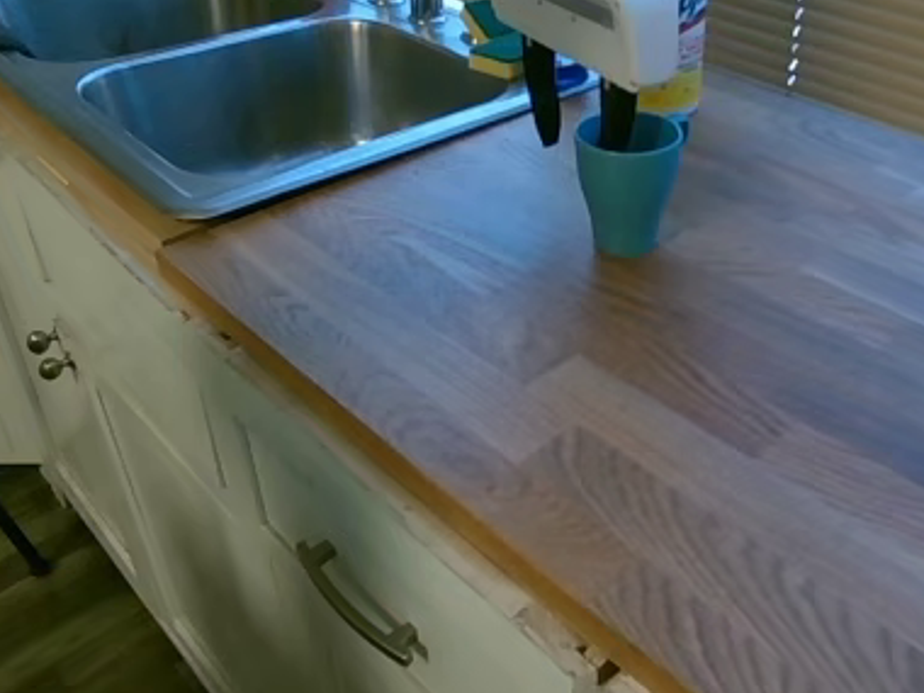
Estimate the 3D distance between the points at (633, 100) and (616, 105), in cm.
1.6
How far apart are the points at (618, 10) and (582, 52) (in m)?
0.071
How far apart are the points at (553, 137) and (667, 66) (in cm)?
17.6
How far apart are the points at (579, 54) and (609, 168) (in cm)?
9.2
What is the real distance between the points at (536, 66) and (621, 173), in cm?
11.4
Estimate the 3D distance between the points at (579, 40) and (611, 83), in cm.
4.0
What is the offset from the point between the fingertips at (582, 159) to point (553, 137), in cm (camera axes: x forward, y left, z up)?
2.5, 2.5, 2.1
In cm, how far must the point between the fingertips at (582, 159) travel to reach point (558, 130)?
4.2
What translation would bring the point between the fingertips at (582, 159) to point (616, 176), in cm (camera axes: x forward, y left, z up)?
-3.5, -2.7, -1.7
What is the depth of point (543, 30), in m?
0.725
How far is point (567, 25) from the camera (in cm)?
69.4
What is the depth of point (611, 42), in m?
0.655
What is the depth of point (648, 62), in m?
0.638
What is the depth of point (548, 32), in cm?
72.0
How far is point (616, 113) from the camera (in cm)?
69.8
